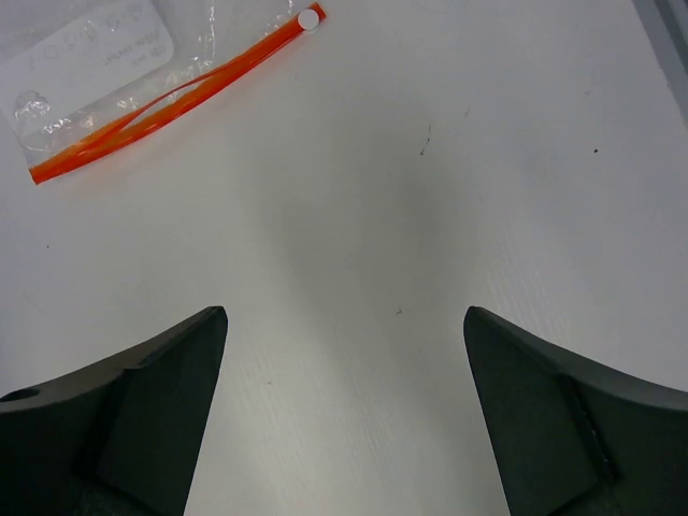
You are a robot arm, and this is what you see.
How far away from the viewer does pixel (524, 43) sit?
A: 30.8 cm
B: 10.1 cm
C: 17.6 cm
A
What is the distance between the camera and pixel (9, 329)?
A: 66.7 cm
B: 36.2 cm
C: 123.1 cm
B
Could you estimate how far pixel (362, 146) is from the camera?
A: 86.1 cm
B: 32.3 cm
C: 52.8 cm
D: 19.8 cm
B
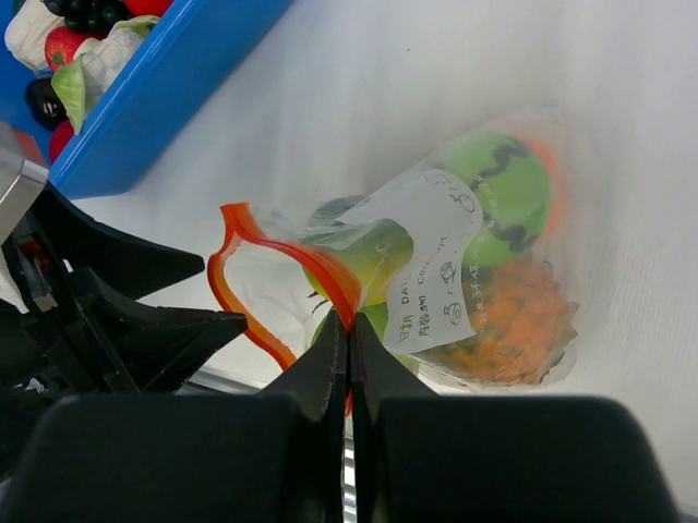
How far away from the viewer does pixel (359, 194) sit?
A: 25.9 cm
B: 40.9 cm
B
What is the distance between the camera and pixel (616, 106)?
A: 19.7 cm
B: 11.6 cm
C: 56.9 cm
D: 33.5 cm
D
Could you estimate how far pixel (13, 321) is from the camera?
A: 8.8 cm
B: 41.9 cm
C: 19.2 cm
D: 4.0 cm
C
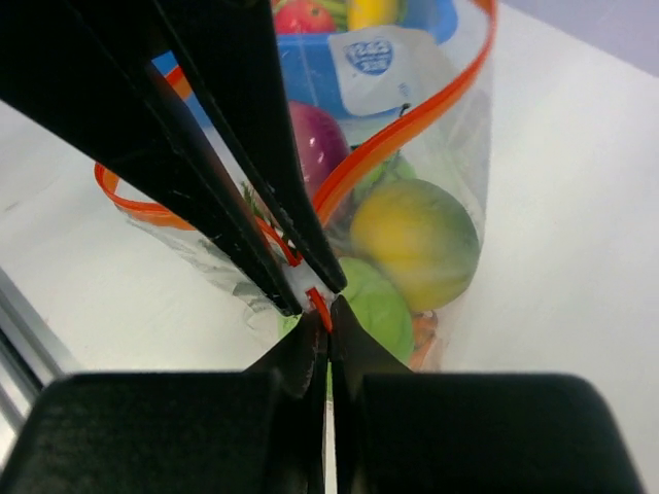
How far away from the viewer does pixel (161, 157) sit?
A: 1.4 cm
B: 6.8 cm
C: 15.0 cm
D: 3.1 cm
B
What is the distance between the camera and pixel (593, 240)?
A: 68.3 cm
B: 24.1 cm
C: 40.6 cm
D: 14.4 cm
C
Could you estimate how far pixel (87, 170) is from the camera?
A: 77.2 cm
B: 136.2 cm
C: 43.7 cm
C
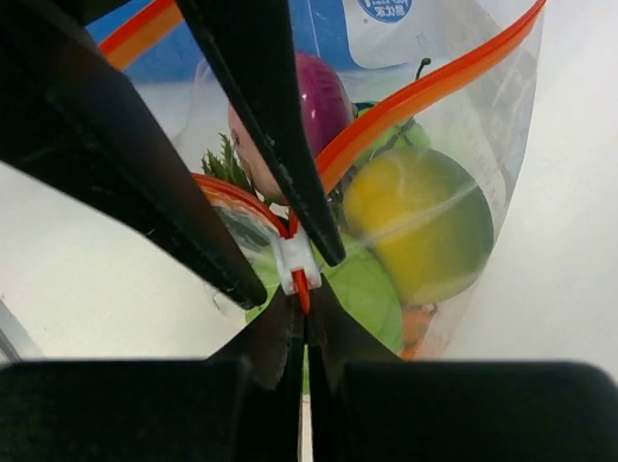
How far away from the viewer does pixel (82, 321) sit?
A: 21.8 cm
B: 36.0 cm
B
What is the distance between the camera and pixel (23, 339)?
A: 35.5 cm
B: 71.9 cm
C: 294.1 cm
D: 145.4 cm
A
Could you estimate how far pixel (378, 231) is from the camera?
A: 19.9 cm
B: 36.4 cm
A
